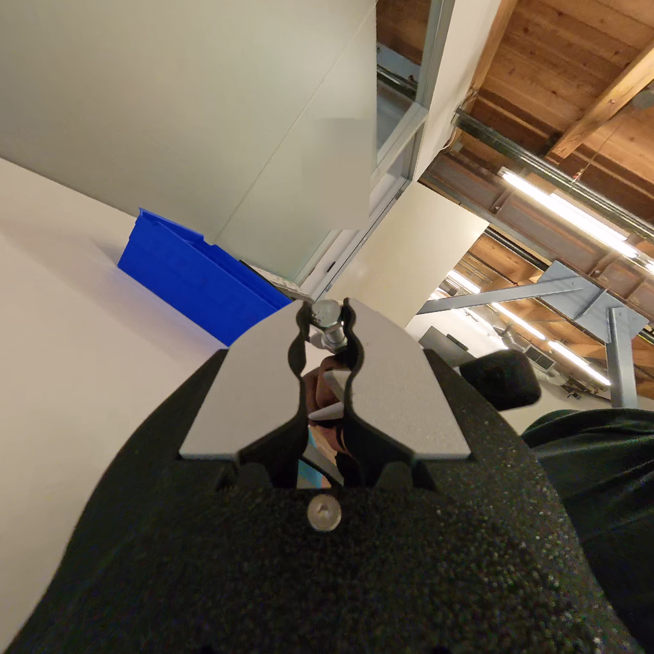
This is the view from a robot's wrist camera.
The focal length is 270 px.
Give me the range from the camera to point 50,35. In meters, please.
0.474 m
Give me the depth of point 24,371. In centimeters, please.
19.5 cm
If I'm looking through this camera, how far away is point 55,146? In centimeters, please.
56.7 cm
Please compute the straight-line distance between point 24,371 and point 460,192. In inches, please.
154.9 in
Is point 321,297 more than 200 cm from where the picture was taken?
yes
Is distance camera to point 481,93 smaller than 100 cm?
no
